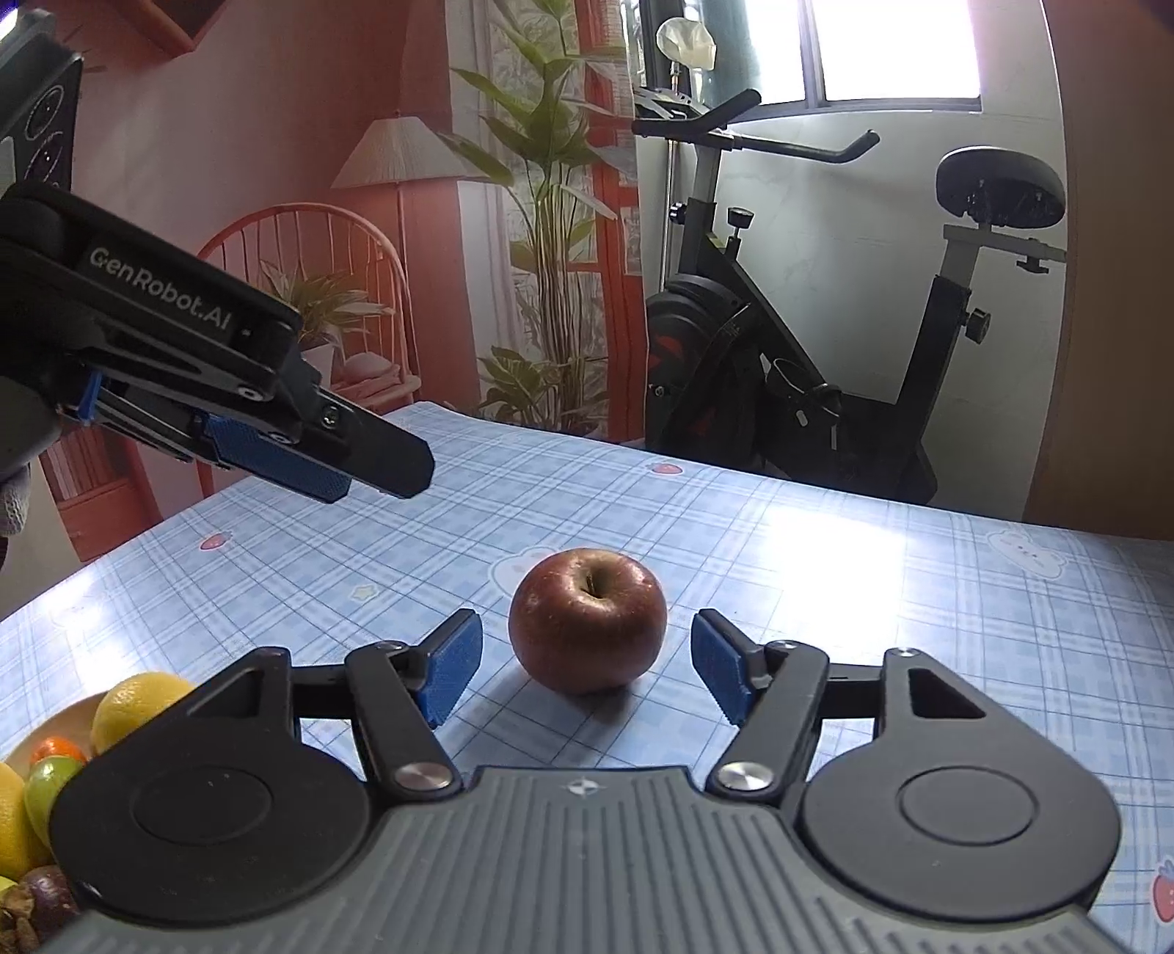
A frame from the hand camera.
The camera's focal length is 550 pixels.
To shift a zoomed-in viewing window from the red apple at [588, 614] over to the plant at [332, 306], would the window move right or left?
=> Left.
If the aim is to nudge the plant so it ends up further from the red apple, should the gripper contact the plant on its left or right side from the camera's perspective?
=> Right.
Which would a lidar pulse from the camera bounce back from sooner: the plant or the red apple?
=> The red apple.
